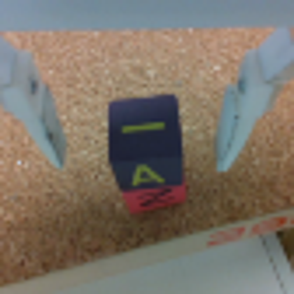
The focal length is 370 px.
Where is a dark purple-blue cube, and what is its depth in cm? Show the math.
Position in the image: (148, 148)
Opposite edges: (145, 99), (145, 187)
Span in pixels = 187 - 99 = 88 px
Actual span ≈ 4.4 cm
Depth = focal length · actual span / span in pixels = 370 · 4.4 / 88 = 18.5 cm
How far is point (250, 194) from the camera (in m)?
0.22
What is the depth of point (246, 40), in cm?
27.8
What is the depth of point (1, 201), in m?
0.23
